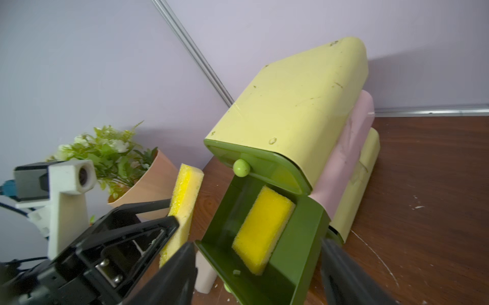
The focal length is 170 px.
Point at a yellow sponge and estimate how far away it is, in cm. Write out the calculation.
Position in the image: (260, 231)
Edge pixels: (243, 222), (278, 239)
Span in the image = sqrt((278 - 243)^2 + (239 - 222)^2) = 39 px
Real span ≈ 7.0 cm
Distance from the camera = focal length * real span / span in the image = 170 * 7.0 / 39 = 30.5 cm
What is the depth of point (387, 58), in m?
0.333
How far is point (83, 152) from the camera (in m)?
0.447
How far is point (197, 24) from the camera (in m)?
0.557
